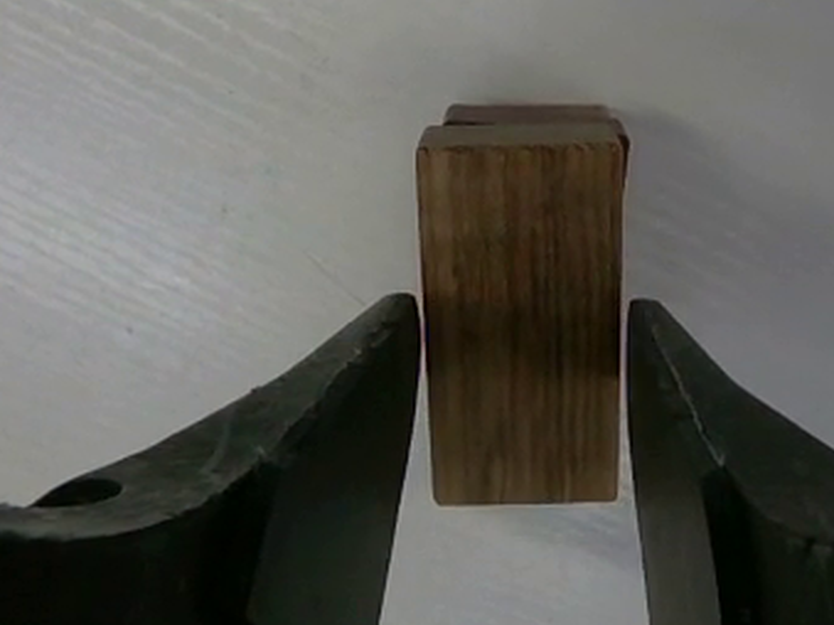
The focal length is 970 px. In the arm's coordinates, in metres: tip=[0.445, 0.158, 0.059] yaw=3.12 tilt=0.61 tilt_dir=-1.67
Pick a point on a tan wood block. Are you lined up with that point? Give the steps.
Tan wood block: at (522, 316)
Going straight down, the gripper lands at: (517, 321)
Gap right in the picture ≈ 0.001 m
Gap up in the picture ≈ 0.002 m
Picture right, in the arm's axes = (cos(yaw), sin(yaw)) = (cos(3.12), sin(3.12)) = (-1.000, 0.022)
Picture up, in the arm's axes = (-sin(yaw), cos(yaw)) = (-0.022, -1.000)
Move = gap right · picture right + gap up · picture up = 0.001 · (-1.000, 0.022) + 0.002 · (-0.022, -1.000) = (-0.001, -0.002) m
Goal = tip + move = (0.445, 0.158) + (-0.001, -0.002) = (0.444, 0.156) m
Distance to move = √((-0.001)² + (-0.002)²) = 0.002 m
Lined up (within 0.02 m)? 0.002 < 0.02, so yes
